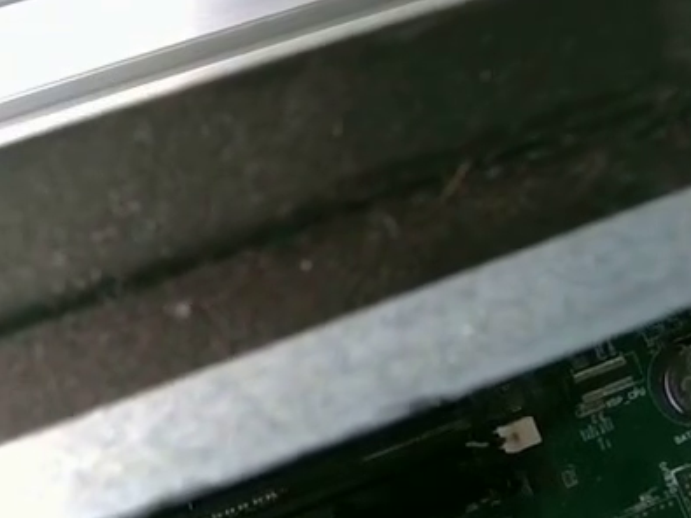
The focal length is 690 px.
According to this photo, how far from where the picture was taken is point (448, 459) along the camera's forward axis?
17.5 centimetres

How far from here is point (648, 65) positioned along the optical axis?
36mm

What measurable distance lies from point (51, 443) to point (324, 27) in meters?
0.203

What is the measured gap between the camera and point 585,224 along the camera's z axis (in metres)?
0.035

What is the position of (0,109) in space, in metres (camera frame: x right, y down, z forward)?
(-0.104, -0.045, 0.204)

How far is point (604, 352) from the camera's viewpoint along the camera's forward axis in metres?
0.186

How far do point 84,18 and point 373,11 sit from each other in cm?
9.1

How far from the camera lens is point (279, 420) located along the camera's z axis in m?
0.032

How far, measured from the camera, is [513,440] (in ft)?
0.572

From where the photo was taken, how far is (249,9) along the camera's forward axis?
217 mm

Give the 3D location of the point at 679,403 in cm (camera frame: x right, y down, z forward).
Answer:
(8.6, 3.7, 17.9)

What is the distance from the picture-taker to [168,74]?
210 millimetres

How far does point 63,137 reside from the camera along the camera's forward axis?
1.25 inches

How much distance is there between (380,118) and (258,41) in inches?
7.61

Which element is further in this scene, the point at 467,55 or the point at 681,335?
the point at 681,335

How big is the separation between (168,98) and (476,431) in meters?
0.157

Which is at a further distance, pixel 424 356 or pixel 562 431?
pixel 562 431

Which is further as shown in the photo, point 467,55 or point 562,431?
point 562,431

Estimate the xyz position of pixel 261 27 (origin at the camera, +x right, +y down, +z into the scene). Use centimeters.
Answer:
(-2.6, -7.3, 21.6)

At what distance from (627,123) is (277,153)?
0.060ft

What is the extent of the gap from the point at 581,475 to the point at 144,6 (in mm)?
187
